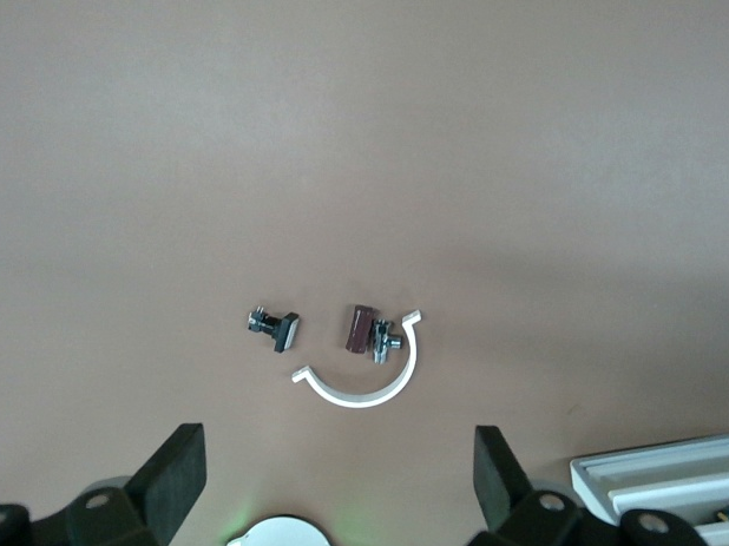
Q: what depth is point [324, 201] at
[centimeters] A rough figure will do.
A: 60 cm
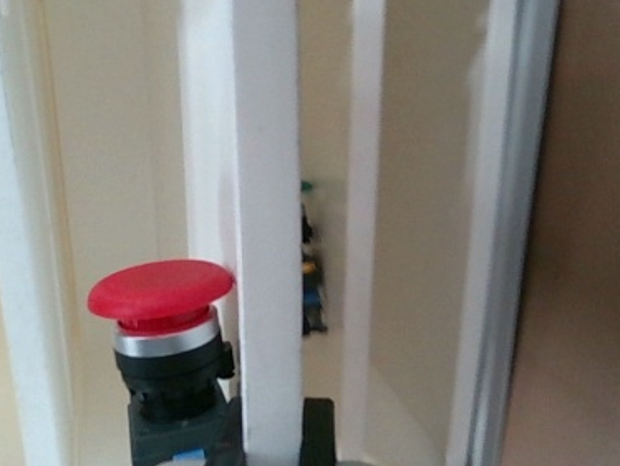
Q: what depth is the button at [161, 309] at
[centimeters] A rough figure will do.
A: 18 cm
